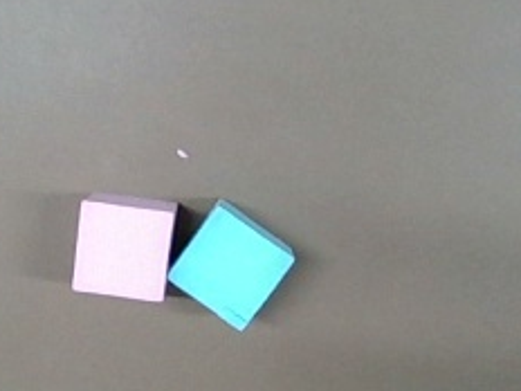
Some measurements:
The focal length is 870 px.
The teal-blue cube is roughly 0.061m across.
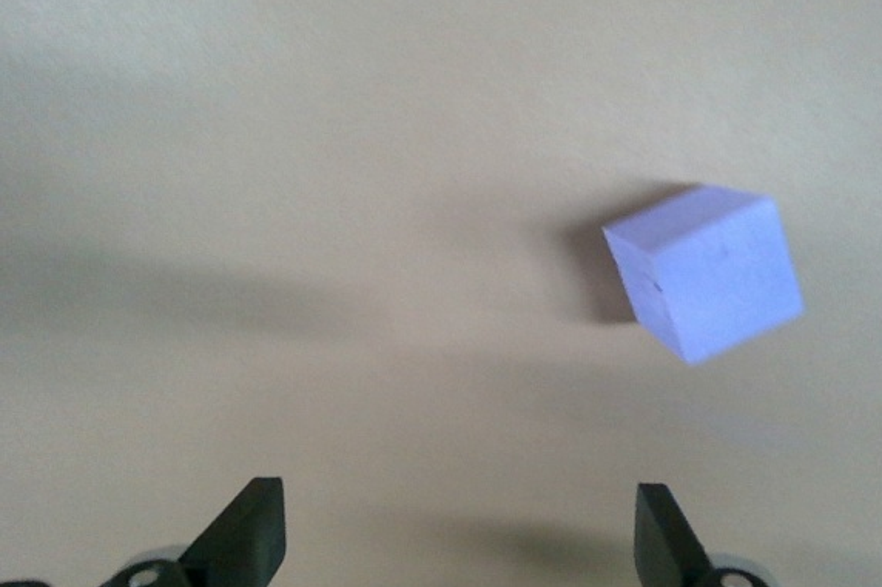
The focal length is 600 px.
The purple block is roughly 0.078m across.
